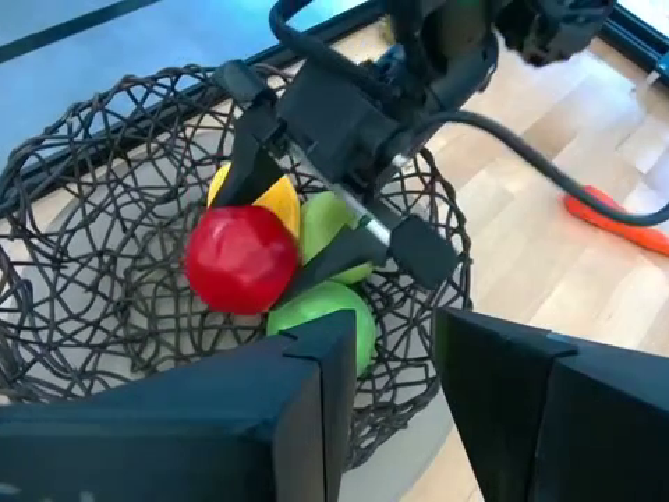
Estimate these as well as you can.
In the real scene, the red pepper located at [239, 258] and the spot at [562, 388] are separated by 0.224 meters, point to point.
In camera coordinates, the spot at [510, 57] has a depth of 0.633 meters.
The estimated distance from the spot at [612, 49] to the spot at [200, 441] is 0.876 meters.
